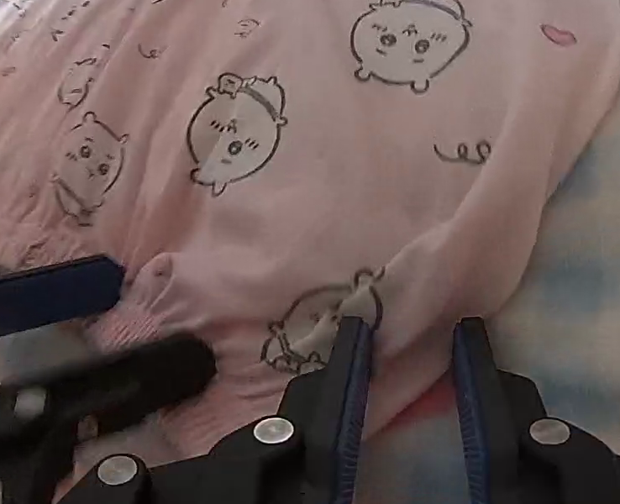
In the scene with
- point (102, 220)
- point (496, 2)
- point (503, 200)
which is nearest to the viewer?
point (503, 200)

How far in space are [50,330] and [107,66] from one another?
0.111m

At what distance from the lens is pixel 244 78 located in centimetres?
15.3

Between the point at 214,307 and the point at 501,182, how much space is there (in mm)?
72

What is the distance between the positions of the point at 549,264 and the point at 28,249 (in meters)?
0.167

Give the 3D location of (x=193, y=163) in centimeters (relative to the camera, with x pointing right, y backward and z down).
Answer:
(-3.4, -14.7, -2.5)

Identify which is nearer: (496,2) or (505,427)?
(505,427)

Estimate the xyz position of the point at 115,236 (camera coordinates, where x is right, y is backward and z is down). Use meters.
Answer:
(-0.061, -0.153, -0.004)

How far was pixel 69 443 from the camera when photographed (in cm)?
9.5

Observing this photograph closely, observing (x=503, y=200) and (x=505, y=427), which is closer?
(x=505, y=427)

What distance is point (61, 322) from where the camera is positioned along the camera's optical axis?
0.147 metres

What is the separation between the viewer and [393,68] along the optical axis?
0.434 ft

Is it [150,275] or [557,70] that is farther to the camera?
[150,275]

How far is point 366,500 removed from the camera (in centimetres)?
9.2

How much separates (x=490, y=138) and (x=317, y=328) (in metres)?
0.058

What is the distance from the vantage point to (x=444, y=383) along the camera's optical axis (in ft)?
0.324

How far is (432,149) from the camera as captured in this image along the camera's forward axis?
4.61 inches

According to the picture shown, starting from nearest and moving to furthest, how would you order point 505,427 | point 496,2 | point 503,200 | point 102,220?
point 505,427, point 503,200, point 496,2, point 102,220

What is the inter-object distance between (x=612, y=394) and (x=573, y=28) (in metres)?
0.096

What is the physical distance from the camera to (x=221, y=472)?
0.234 feet

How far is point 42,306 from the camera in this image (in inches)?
5.24

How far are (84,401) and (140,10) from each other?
0.175 meters

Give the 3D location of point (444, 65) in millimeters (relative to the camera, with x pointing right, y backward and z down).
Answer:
(35, -126, -49)
